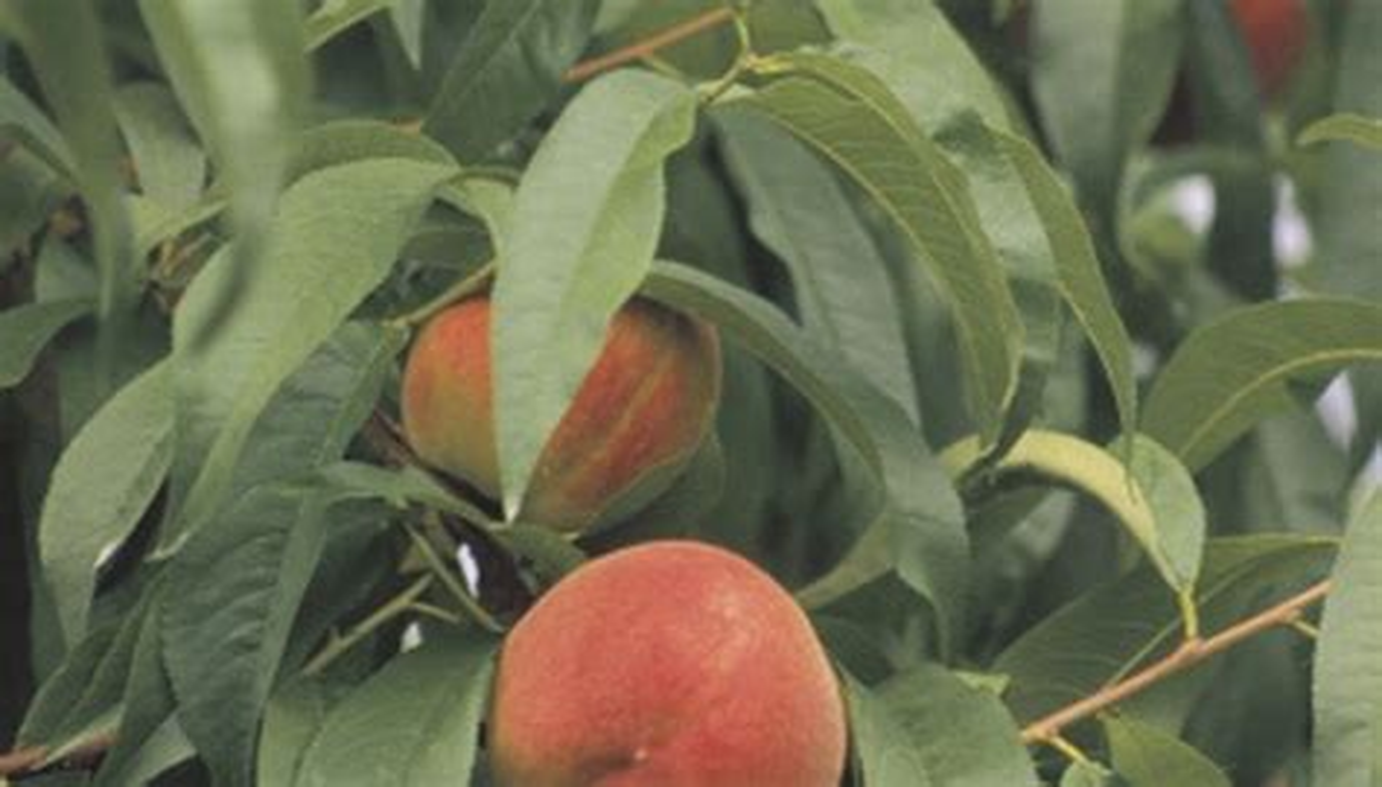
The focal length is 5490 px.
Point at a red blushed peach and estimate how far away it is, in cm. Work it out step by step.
Location: (596, 427)
Endpoints: (403, 412), (715, 403)
Size in pixels = √((715 - 403)² + (412 - 403)²) = 312 px
Physical size ≈ 7.0 cm
Depth = focal length · physical size / size in pixels = 5490 · 7.0 / 312 = 123.2 cm
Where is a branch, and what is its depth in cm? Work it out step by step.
Location: (1173, 663)
Endpoints: (1024, 738), (1328, 587)
Size in pixels = √((1328 - 1024)² + (738 - 587)²) = 339 px
Physical size ≈ 7.8 cm
Depth = focal length · physical size / size in pixels = 5490 · 7.8 / 339 = 126.3 cm
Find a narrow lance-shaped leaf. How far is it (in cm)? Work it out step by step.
Location: (578, 252)
Endpoints: (508, 514), (642, 77)
Size in pixels = √((642 - 508)² + (514 - 77)²) = 457 px
Physical size ≈ 9.3 cm
Depth = focal length · physical size / size in pixels = 5490 · 9.3 / 457 = 111.7 cm
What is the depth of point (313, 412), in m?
1.200
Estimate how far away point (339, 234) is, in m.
1.178
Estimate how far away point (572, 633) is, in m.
1.169
